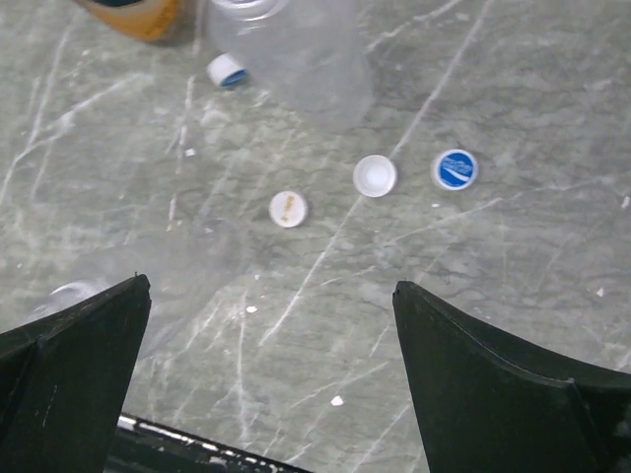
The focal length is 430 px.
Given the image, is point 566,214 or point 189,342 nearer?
point 566,214

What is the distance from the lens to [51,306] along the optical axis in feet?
1.287

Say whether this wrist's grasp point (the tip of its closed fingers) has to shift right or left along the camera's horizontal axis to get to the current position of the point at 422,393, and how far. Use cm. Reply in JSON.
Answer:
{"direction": "right", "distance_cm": 4.6}

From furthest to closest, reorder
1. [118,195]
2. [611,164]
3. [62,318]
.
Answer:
[118,195]
[611,164]
[62,318]

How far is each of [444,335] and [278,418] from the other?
12.30 inches

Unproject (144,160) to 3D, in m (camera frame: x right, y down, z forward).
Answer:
(-0.148, -0.066, 0.360)

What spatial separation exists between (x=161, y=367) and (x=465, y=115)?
334 millimetres

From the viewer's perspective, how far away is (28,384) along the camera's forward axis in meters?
0.078

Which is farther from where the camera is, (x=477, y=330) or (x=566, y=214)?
(x=566, y=214)

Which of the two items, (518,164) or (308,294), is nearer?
(518,164)

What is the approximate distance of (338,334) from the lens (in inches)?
14.10

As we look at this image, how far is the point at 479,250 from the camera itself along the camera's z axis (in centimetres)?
33.4

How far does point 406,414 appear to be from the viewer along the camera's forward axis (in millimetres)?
360

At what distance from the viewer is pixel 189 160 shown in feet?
1.162

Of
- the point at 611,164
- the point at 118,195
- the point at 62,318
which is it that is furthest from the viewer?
the point at 118,195

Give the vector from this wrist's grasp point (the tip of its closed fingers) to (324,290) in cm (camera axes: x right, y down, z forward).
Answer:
(2.3, 2.6, 20.6)

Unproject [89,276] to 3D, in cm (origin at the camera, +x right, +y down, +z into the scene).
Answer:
(-21.0, 3.7, 38.2)

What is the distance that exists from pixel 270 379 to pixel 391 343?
110mm

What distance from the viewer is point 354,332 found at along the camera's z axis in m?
0.356

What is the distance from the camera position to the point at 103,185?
0.368 m

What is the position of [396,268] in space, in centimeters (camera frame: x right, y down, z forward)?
(6.4, 2.5, 34.4)

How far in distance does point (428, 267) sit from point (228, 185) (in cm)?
17.4

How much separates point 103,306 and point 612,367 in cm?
36.5

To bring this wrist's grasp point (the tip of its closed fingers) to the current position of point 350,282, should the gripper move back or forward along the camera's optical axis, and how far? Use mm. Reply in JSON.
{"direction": "forward", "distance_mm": 202}

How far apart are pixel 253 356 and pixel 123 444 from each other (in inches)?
6.58

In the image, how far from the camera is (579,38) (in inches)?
12.05

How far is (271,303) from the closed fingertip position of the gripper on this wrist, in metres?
0.218
